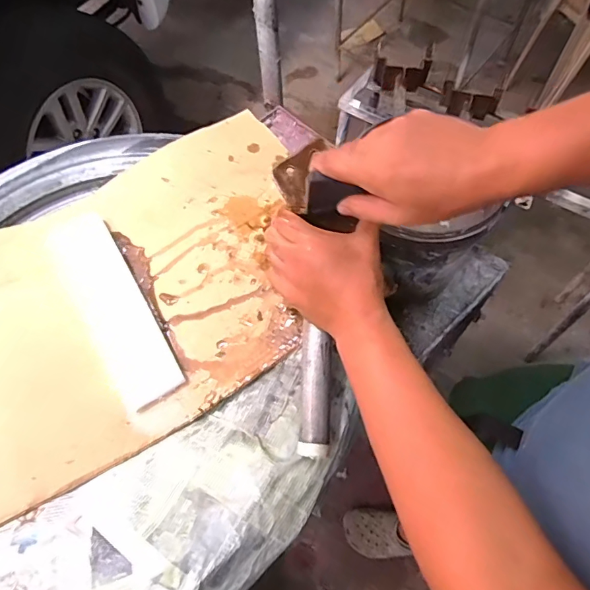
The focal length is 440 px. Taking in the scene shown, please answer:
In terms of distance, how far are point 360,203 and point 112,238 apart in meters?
0.395

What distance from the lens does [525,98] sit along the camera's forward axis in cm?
199.5

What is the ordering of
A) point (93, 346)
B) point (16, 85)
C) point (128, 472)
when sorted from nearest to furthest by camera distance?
point (128, 472) < point (93, 346) < point (16, 85)

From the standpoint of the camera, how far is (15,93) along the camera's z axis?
114.6 centimetres

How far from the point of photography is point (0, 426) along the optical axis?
1.559 feet

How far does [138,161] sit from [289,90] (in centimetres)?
167.1

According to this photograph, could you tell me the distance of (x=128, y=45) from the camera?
138.3 centimetres

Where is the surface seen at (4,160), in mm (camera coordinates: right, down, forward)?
(-790, -366, 1159)

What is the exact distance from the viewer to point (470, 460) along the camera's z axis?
0.321 metres

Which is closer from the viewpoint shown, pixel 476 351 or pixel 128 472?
pixel 128 472

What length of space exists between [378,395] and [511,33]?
242.3 cm

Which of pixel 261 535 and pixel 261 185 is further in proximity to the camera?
pixel 261 185

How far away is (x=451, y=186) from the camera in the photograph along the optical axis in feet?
1.114

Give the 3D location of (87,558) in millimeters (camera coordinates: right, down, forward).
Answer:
(-196, 249, 403)

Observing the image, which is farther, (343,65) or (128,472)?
(343,65)

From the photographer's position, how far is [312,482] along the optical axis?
0.447 metres

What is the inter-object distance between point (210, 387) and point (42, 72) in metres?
1.143

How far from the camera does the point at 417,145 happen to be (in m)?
0.346

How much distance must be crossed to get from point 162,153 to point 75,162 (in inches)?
5.46

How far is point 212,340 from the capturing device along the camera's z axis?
537 mm

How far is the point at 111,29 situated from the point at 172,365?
1.277m

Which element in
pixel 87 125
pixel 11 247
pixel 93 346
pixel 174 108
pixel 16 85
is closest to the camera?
pixel 93 346

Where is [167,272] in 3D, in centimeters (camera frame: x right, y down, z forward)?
(-17.5, -3.0, 59.1)
